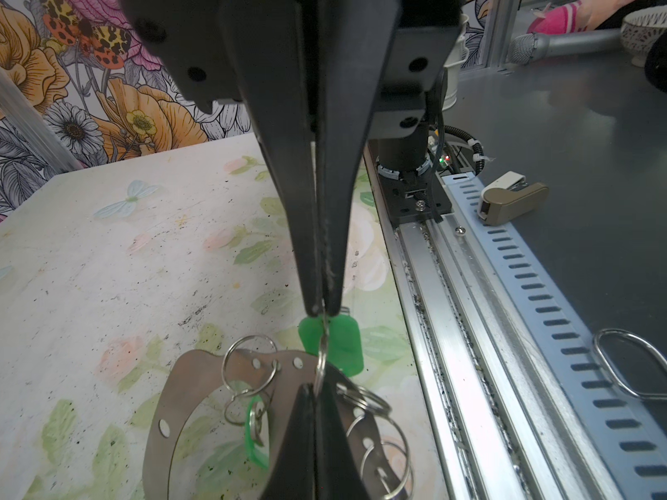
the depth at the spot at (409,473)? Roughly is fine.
19 centimeters
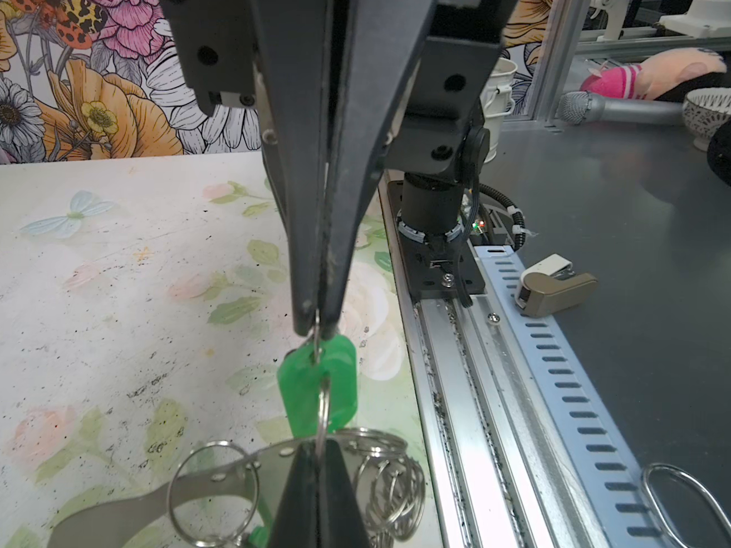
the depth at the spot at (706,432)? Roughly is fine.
29 centimeters
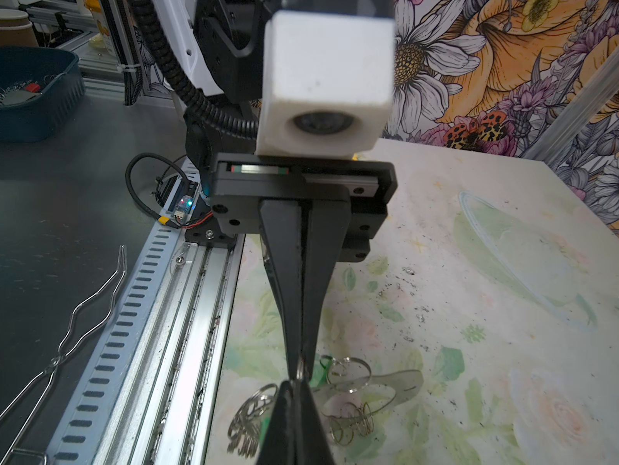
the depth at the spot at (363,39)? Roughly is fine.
6 centimeters
